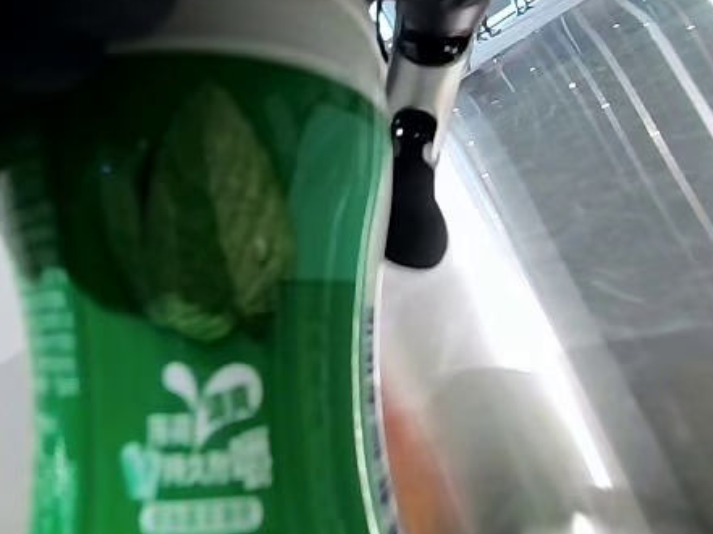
**Question:** Is the camera more than 1.6 inches away from the spot at 128,387?
[1] Yes
[2] No
**Answer:** [1]

**Question:** Roughly how far is the spot at 207,329 from the spot at 380,515 in the actual scene?
[1] 1.3 inches
[2] 0.6 inches
**Answer:** [1]

**Question:** distance from the spot at 283,151 to the spot at 146,72?
[1] 1.8 inches
[2] 3.0 inches
[3] 0.7 inches
[4] 1.1 inches
**Answer:** [3]

**Question:** Give me the range from the camera to the spot at 283,151.
[1] 1.1 inches
[2] 11.0 inches
[3] 5.1 inches
[4] 2.4 inches
**Answer:** [4]

**Question:** How far is the spot at 341,387 from me, looking through this camera?
[1] 1.8 inches
[2] 2.5 inches
[3] 3.6 inches
**Answer:** [2]

